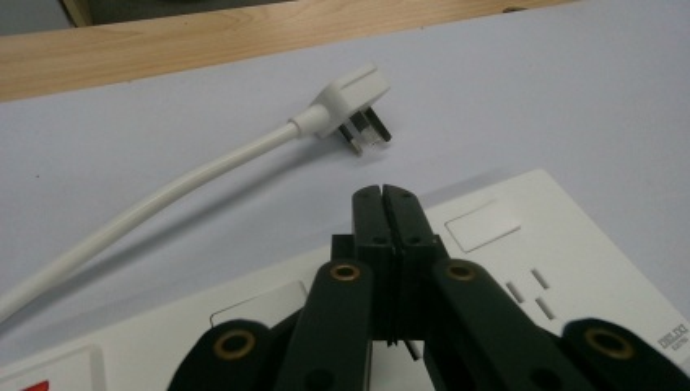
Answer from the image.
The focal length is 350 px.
1. Estimate how far from the lens the point at column 46, row 305 is. [cm]
12.5 centimeters, roughly.
2. The point at column 270, row 83 is how far from the camera? [cm]
Looks like 20.8 centimeters.
3. Which is closer to where the photo was taken from, the point at column 656, row 74 or the power strip @ column 521, row 267?
The power strip @ column 521, row 267 is closest.
4. Which is farther from the spot the photo was taken from, the point at column 295, row 41 or the point at column 502, row 303?
My answer is the point at column 295, row 41.
